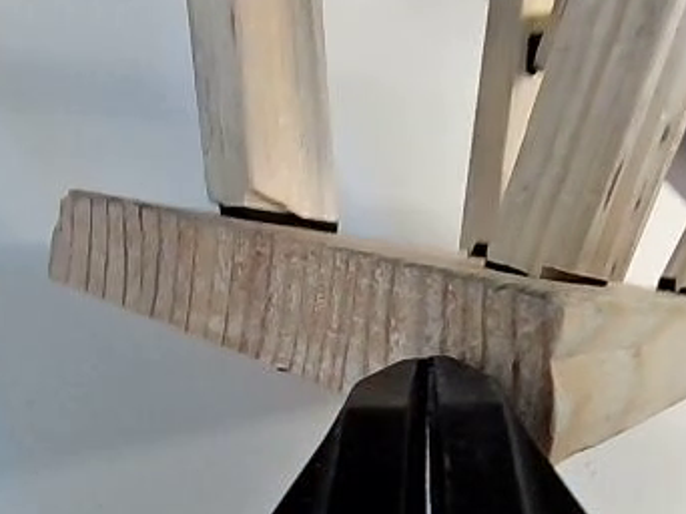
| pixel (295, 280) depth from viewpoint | 12.0 centimeters |
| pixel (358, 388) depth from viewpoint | 8.1 centimeters |
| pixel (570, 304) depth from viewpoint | 9.0 centimeters |
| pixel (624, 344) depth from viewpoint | 10.7 centimeters |
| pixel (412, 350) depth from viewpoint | 10.3 centimeters |
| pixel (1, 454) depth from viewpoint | 16.5 centimeters |
